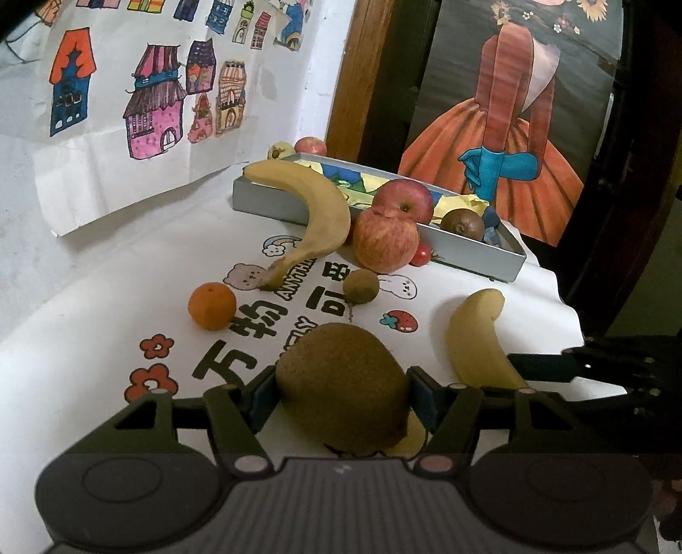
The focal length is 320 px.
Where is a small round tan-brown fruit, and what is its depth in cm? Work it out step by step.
Location: (361, 285)
Edge pixels: (342, 286), (379, 286)
Apparent span = 379 - 342 = 37 px
Physical span: about 2.8 cm
Depth = focal length * physical span / apparent span = 320 * 2.8 / 37 = 24.2 cm
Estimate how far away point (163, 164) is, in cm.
25.4
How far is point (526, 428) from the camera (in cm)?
6.7
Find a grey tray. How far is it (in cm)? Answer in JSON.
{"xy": [501, 264], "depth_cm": 32.3}
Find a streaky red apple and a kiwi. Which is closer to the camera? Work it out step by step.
Streaky red apple: at (384, 235), depth: about 26.1 cm
Kiwi: at (342, 385), depth: about 12.0 cm
Comparison: 12.0 < 26.1
Closer to the camera: kiwi
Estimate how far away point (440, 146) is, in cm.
78.9
